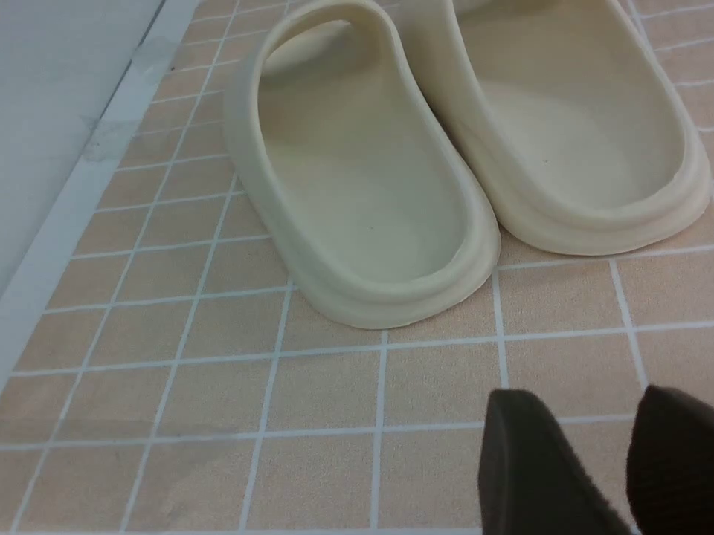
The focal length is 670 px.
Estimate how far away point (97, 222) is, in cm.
38.9
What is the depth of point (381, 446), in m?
0.240
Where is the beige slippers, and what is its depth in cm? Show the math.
Location: (476, 148)
Edges: (250, 199), (657, 64)
Size in pixels = sqrt((657 - 250)^2 + (199 - 64)^2) = 429 px
Real size ≈ 19.1 cm
Distance from the camera = focal length * real size / size in pixels = 670 * 19.1 / 429 = 29.8 cm
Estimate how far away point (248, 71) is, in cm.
31.4
